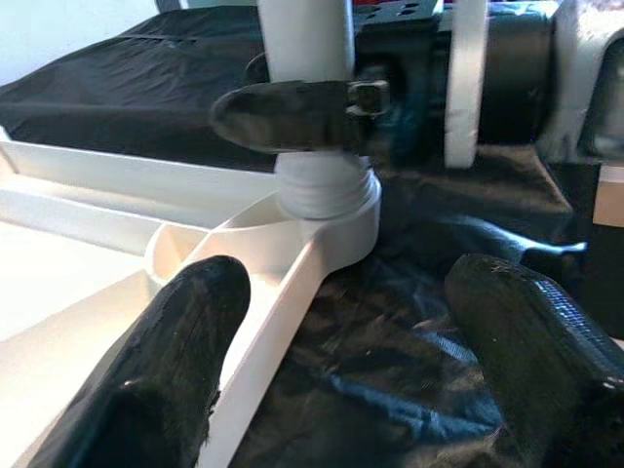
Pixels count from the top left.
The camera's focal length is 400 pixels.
* **the spot at (420, 348) vs the corner socket seen at (349, 234) nearer:** the spot at (420, 348)
* **the spot at (387, 70) camera depth:** 14 centimeters
* **3D distance between the spot at (138, 382) and the corner socket seen at (349, 234):** 15 centimeters
* **point-to-point distance the spot at (214, 357)–the spot at (387, 70):** 11 centimeters
* **range to the spot at (354, 298):** 20 centimeters
* **viewer distance to the spot at (176, 249):** 21 centimeters
